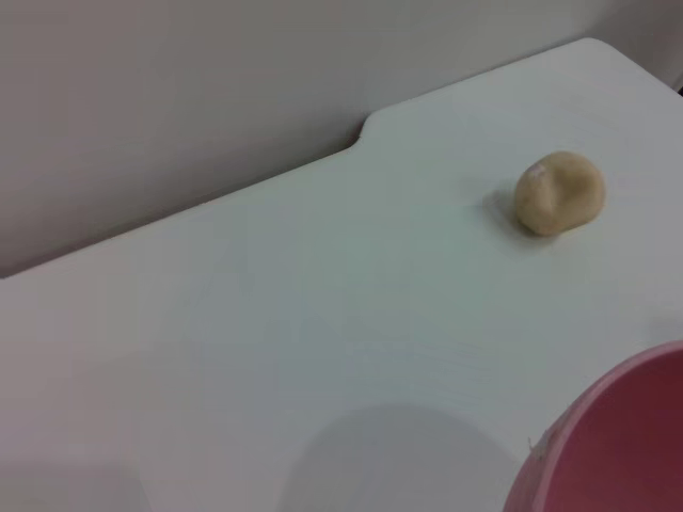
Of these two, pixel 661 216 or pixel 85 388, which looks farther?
pixel 661 216

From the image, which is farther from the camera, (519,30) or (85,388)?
(519,30)

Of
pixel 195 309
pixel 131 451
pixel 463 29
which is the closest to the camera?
pixel 131 451

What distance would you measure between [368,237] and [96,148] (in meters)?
0.171

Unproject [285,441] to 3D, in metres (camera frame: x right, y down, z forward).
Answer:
(-0.023, 0.087, 0.310)

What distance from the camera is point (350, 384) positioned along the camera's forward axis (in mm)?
341

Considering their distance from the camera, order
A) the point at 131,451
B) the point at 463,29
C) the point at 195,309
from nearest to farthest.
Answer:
the point at 131,451 < the point at 195,309 < the point at 463,29

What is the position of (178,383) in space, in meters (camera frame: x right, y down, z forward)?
(-0.075, 0.060, 0.313)

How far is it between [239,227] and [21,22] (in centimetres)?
16.4

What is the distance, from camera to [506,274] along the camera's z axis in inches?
17.02

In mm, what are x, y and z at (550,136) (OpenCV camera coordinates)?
(187, -106, 567)

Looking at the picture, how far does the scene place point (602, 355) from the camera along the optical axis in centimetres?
40.9

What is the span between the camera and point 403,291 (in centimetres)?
39.5

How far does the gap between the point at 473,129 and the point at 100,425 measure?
0.376m

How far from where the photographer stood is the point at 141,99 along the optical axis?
338 millimetres

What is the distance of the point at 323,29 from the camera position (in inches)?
15.78

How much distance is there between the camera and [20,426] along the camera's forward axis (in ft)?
0.917

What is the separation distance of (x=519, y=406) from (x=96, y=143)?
0.267 meters

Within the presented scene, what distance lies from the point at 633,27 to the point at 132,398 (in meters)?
0.795

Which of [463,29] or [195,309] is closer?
[195,309]

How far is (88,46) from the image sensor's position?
0.963 feet

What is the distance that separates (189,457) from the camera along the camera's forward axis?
292mm

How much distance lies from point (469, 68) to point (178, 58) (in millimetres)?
323
